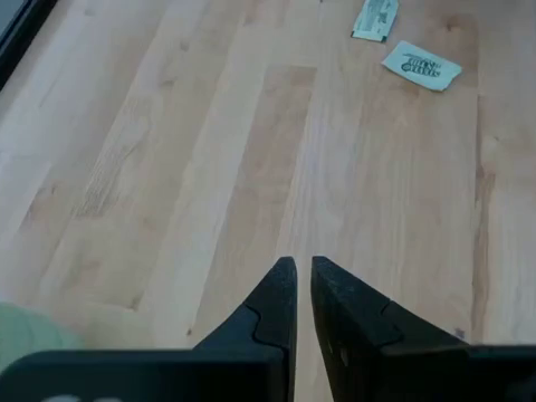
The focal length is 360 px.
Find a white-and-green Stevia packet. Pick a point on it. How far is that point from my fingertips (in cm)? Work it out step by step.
Where the fingertips would meet: at (299, 268), depth ≈ 11.0 cm
White-and-green Stevia packet: at (411, 61), depth ≈ 32.7 cm
Ahead = object depth − fingertip depth = 32.7 − 11.0 = 21.7 cm
Right of the fingertips ≈ 12.2 cm
Down from the fingertips ≈ -14.9 cm
Distance = √(ahead² + right² + down²) = √(21.7² + 12.2² + (-14.9)²) = 29.0 cm
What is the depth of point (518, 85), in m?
0.301
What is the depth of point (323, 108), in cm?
32.3
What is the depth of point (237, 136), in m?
0.325
